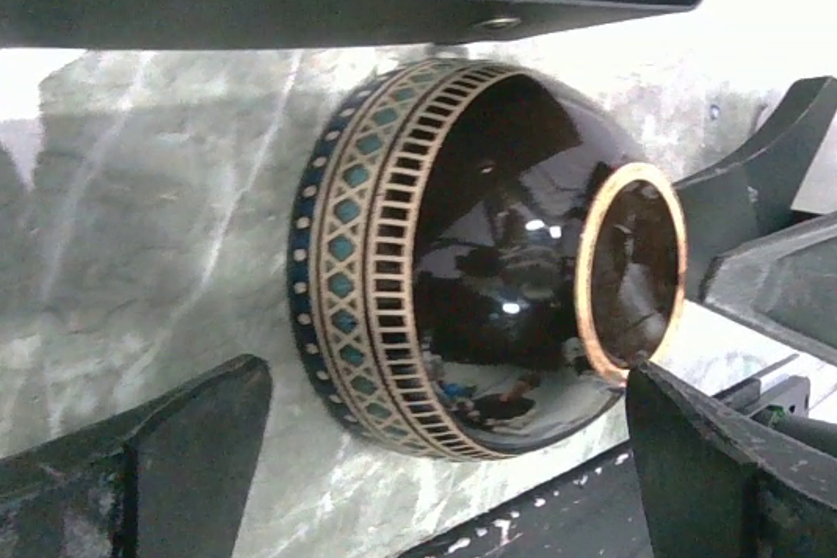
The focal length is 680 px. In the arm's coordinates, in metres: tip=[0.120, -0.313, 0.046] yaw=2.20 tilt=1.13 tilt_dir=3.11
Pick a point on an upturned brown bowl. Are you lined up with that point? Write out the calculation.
Upturned brown bowl: pixel (497, 273)
Going straight down, the gripper lands at: (444, 370)
Gap right in the image ~ -0.001 m
Gap up in the image ~ 0.022 m
Image right, in the arm's axes = (cos(yaw), sin(yaw)) = (cos(2.20), sin(2.20)) = (-0.589, 0.808)
Image up, in the arm's axes = (-sin(yaw), cos(yaw)) = (-0.808, -0.589)
Move = gap right * image right + gap up * image up = -0.001 * (-0.589, 0.808) + 0.022 * (-0.808, -0.589) = (-0.017, -0.014) m
Target = tip + move = (0.120, -0.313) + (-0.017, -0.014) = (0.103, -0.327) m
Distance to move = sqrt((-0.017)**2 + (-0.014)**2) = 0.022 m
Lined up (within 0.02 m)? 0.022 >= 0.02, so no
